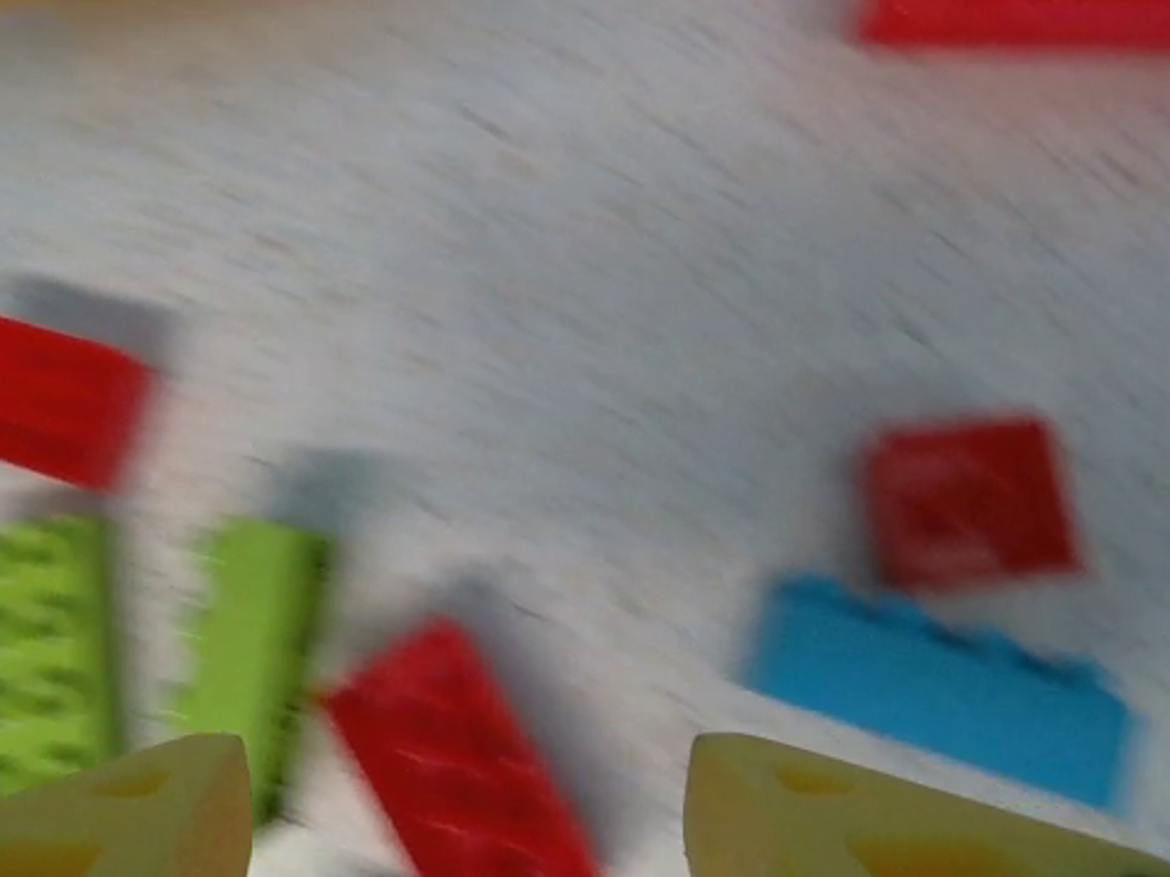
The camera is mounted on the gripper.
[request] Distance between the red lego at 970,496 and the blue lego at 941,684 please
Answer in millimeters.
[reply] Approx. 37 millimeters.
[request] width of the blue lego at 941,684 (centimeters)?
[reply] Approx. 2.2 centimeters.
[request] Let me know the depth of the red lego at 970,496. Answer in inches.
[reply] Approx. 7.1 inches.
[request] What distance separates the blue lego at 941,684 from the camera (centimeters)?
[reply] Approx. 16.8 centimeters.
